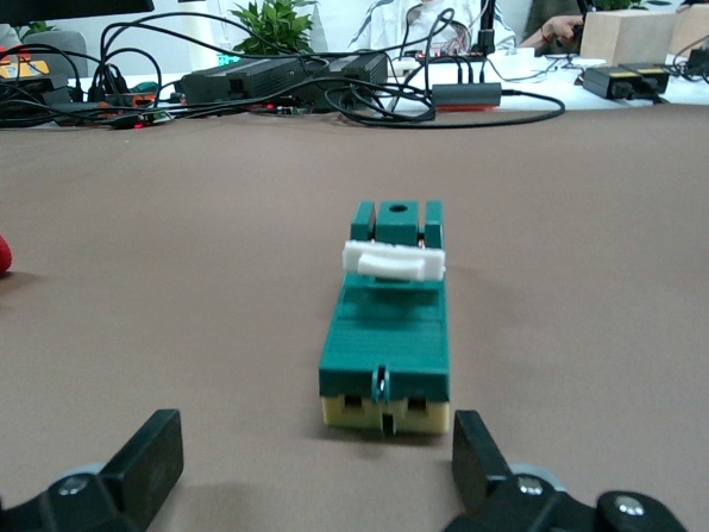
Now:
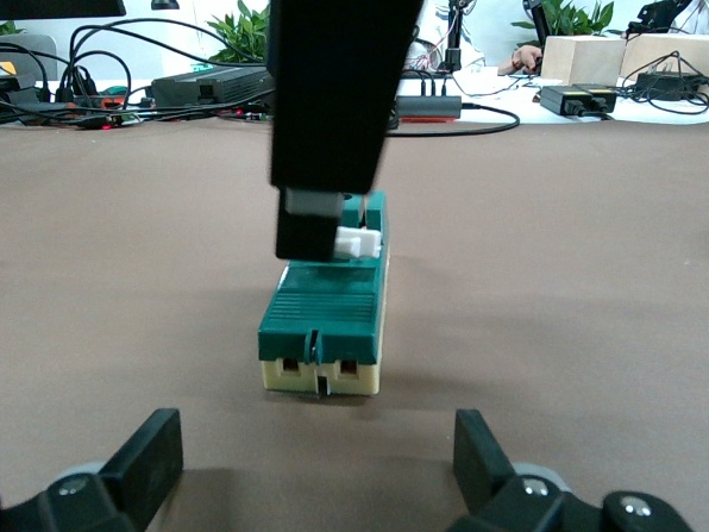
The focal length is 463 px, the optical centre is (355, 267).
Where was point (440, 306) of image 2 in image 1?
[505, 325]
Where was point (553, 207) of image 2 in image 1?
[614, 206]
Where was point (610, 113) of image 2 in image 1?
[663, 95]
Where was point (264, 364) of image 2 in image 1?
[325, 401]
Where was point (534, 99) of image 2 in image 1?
[576, 82]
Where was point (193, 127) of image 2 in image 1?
[225, 124]
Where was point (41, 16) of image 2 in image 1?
[71, 14]
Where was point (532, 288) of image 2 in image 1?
[604, 303]
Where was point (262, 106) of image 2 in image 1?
[293, 99]
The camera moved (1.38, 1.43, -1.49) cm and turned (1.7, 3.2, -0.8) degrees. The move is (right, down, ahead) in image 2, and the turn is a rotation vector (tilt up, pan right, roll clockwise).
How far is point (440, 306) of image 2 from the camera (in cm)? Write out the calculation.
Match in image 1: (505, 325)
Lens distortion: small
Corrected for the turn = (505, 325) rotated by (-1.7, -3.2, 0.8) degrees = (477, 340)
Disparity in x = 477 - 440 = 37 px
Pixels from centre = 477 - 355 = 122 px
Depth = (focal length × move right - pixels from centre × move ahead) / disparity = (463 × 1.38 - 122 × (-1.49)) / 37 = (638.94 - (-181.78)) / 37 = 820.72 / 37 = 22.2 cm
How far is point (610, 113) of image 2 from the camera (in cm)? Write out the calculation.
Match in image 1: (663, 95)
Lens distortion: small
Corrected for the turn = (663, 95) rotated by (-1.7, -3.2, 0.8) degrees = (626, 120)
Disparity in x = 626 - 610 = 16 px
Pixels from centre = 626 - 355 = 271 px
Depth = (focal length × move right - pixels from centre × move ahead) / disparity = (463 × 1.38 - 271 × (-1.49)) / 16 = (638.94 - (-403.79)) / 16 = 1042.73 / 16 = 65.2 cm
